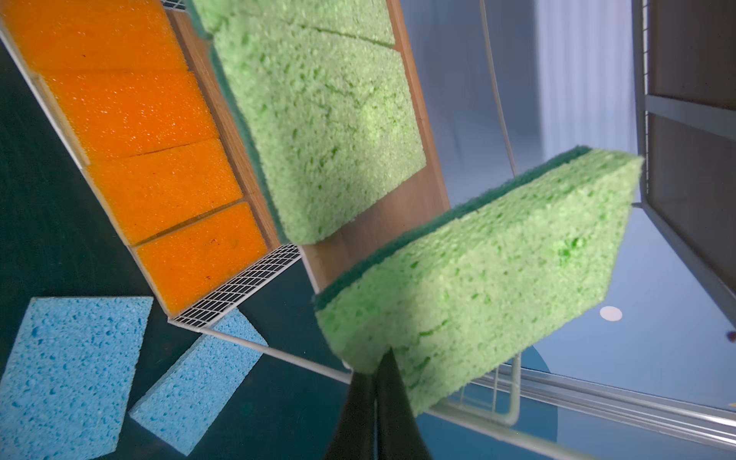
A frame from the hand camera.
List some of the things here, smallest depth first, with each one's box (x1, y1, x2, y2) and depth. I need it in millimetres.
1. orange sponge: [46, 72, 218, 163]; 226 mm
2. orange sponge: [86, 139, 243, 244]; 241 mm
3. white wire rack: [169, 245, 301, 328]; 258 mm
4. orange sponge: [135, 203, 267, 317]; 259 mm
5. blue sponge: [129, 309, 267, 455]; 265 mm
6. wooden board: [0, 13, 280, 299]; 291 mm

